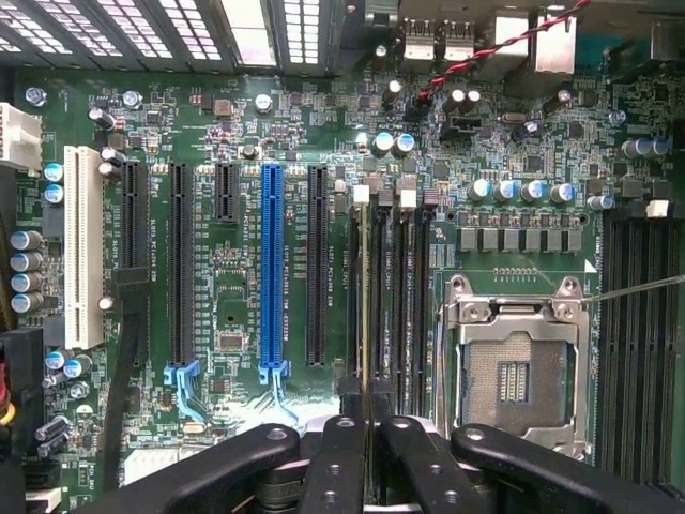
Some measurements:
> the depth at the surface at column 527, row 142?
203 mm
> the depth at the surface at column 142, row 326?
190 mm
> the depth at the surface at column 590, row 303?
206 mm
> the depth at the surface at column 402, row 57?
184 mm
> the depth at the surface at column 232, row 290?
195 mm
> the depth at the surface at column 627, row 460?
207 mm
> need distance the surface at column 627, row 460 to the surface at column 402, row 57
222 mm
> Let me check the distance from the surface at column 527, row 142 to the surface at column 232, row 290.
157 mm
